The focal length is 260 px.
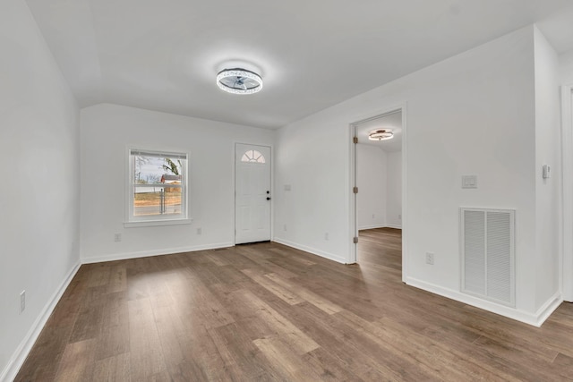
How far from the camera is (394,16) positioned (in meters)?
2.03

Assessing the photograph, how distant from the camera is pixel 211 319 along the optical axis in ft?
7.16

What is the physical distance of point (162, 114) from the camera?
4.49 metres

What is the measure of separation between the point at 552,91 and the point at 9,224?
439 centimetres

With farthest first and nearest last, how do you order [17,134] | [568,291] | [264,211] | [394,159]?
1. [394,159]
2. [264,211]
3. [568,291]
4. [17,134]

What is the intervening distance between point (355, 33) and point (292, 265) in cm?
296

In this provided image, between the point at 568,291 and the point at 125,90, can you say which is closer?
the point at 568,291

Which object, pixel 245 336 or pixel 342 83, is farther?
pixel 342 83

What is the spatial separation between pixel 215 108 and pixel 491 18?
11.8 ft

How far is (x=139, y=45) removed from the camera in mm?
2416

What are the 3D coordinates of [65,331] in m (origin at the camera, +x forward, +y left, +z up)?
(2.01, 1.73, -1.10)

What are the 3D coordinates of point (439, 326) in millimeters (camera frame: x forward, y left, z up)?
(2039, -1210, -1079)

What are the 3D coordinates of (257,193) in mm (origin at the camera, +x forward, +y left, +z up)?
(5496, 622, -57)

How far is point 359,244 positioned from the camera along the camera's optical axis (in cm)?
529

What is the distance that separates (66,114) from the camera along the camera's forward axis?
3000 mm

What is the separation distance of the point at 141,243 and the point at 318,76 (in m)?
3.79

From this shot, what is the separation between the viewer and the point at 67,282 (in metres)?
2.99

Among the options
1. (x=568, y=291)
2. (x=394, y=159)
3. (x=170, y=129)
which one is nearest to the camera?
(x=568, y=291)

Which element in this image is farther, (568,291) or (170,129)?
(170,129)

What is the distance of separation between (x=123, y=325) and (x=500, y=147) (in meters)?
3.54

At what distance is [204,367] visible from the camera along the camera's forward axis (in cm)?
159

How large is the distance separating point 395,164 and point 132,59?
7007mm

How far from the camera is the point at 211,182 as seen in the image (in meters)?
4.95
